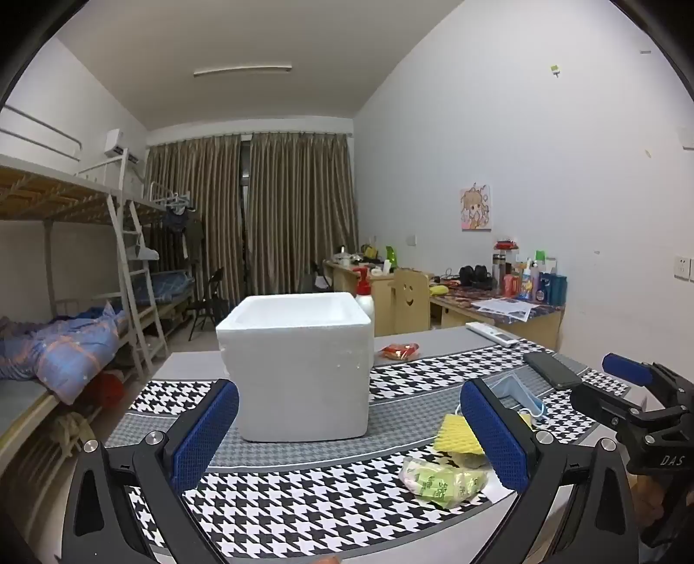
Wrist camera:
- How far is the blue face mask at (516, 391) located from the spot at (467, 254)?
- About 1.567 m apart.
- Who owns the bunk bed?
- I can't tell from the photo who owns it.
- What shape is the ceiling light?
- Long and thin
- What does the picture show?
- A dorm-style room with bunk beds, desks and closed curtains, seen past gripper jaws over a table holding a white box and small items.
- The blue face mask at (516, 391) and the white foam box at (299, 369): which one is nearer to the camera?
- The white foam box, it seems.
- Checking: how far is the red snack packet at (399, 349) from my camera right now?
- Roughly 0.564 m from the viewpoint.
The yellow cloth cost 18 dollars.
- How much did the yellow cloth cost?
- It cost 18 dollars.
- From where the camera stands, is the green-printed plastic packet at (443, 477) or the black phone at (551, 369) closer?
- The green-printed plastic packet, it seems.
